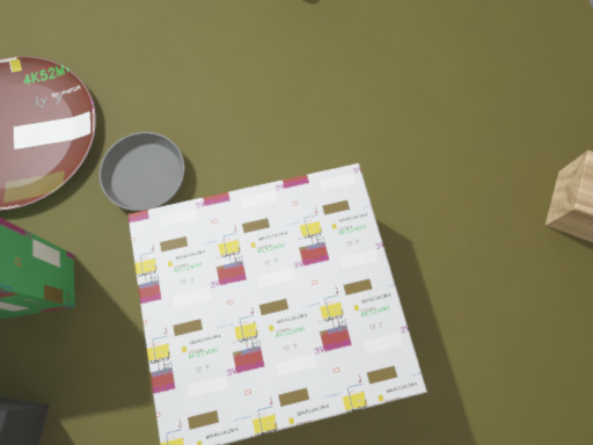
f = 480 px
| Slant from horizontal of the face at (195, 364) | 0 degrees |
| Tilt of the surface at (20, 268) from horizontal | 90 degrees |
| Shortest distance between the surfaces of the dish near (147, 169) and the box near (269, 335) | 2.4 cm |
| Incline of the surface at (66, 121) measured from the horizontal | 0 degrees |
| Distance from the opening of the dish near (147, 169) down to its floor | 1.0 cm |
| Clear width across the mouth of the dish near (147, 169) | 6.3 cm |
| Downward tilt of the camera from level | 73 degrees |
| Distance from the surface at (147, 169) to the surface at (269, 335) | 18.1 cm |
